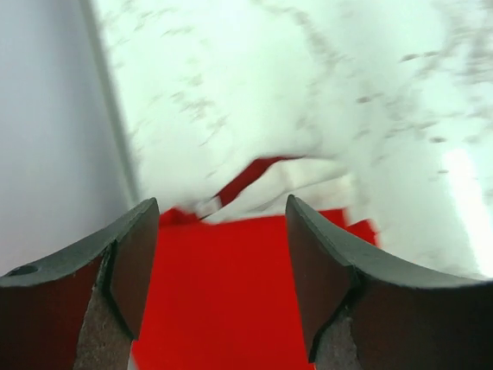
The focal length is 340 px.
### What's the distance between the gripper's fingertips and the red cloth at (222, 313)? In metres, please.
0.223 m

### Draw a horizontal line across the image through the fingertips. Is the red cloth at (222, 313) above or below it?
below

